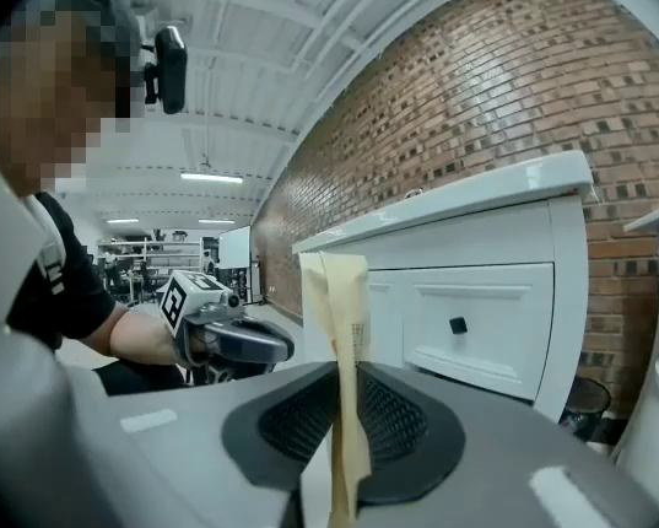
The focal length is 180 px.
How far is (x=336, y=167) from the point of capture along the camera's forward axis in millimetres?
1469

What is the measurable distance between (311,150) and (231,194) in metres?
2.884

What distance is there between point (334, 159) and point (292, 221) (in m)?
1.100

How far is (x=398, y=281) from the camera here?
16.20 inches

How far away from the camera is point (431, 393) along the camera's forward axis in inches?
2.23

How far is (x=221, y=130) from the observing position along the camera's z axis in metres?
2.152

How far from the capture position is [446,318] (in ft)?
0.991

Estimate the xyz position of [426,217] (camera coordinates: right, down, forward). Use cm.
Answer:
(18.2, -8.9, 31.8)

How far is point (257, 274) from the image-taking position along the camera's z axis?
12.778 feet

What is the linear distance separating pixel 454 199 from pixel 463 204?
1.8 cm

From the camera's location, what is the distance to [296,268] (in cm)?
230.7

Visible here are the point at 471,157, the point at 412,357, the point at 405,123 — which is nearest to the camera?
the point at 412,357

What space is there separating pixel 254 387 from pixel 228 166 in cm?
389.7

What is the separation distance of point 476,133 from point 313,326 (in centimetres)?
110.5

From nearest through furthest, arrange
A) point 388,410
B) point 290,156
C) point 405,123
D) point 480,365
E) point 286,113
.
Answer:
1. point 388,410
2. point 480,365
3. point 405,123
4. point 286,113
5. point 290,156

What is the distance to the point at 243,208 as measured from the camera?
4.245 metres

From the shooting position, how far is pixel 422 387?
63 mm

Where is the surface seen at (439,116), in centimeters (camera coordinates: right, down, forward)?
(50.7, -71.9, 66.3)

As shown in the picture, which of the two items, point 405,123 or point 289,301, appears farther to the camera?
point 289,301

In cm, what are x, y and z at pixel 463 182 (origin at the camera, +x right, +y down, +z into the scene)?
(21.0, -13.4, 24.0)

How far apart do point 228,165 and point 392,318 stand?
12.279 ft

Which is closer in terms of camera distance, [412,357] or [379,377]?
[379,377]

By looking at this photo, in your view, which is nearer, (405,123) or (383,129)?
(405,123)
